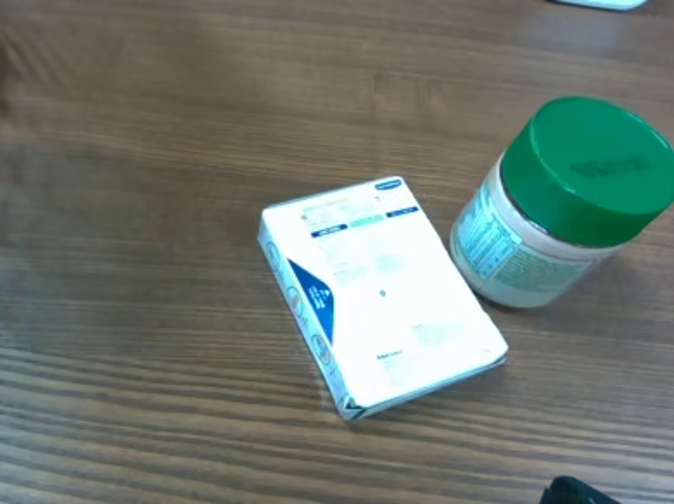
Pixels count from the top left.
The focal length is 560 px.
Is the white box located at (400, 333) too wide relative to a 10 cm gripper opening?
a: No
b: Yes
a
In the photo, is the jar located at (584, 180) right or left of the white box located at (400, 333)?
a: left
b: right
b
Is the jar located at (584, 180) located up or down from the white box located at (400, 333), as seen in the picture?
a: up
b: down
a
